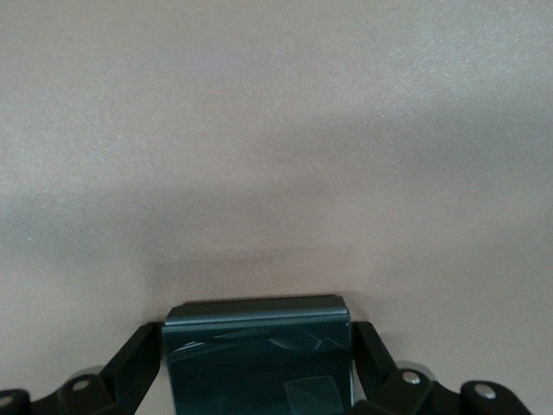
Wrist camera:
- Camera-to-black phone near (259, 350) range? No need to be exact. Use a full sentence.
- In this image, the depth of the black phone near (259, 350) is roughly 5 inches.
